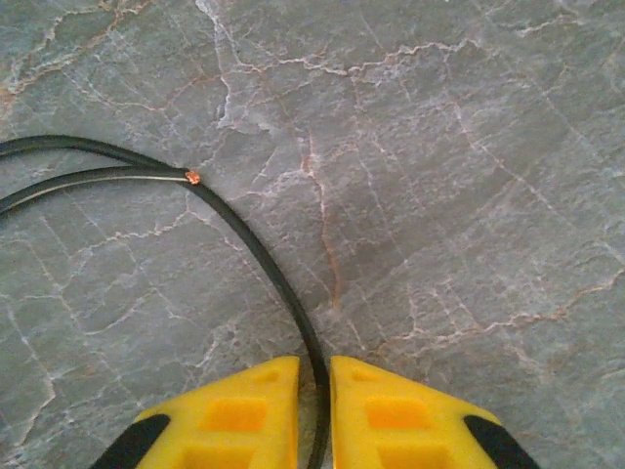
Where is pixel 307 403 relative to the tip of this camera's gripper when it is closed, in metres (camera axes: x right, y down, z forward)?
(-0.003, 0.008, 0.002)

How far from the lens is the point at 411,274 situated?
9.3 centimetres

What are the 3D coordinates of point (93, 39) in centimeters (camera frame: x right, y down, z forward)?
(-5.7, -4.9, 9.7)

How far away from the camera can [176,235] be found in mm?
96

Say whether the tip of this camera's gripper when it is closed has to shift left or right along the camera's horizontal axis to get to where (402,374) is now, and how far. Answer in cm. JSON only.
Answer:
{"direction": "right", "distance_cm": 2.1}

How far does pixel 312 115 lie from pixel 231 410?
0.068 meters

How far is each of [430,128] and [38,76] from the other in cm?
10.1

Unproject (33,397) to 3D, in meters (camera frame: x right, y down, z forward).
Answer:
(-0.074, 0.043, 0.098)

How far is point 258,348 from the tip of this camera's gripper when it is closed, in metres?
0.016

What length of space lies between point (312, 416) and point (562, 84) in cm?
10.2

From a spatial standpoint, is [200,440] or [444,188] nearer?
[200,440]

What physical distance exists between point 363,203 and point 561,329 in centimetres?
5.7

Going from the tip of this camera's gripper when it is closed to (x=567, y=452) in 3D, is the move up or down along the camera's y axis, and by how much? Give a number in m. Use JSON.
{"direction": "down", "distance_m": 0.018}

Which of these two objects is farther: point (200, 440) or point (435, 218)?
point (435, 218)

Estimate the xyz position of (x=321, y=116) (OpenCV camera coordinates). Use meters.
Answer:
(0.001, -0.028, 0.094)

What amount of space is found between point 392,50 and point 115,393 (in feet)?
0.364

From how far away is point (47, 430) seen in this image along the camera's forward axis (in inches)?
3.87

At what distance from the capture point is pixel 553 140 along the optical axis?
0.091m

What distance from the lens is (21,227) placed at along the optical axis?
98mm

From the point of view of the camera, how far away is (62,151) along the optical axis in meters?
0.098

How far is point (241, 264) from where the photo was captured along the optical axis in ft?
0.313

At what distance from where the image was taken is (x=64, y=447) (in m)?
0.098

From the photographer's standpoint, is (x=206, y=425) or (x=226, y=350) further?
(x=226, y=350)

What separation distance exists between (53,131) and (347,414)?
98mm

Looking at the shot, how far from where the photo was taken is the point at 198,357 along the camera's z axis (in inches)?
3.78
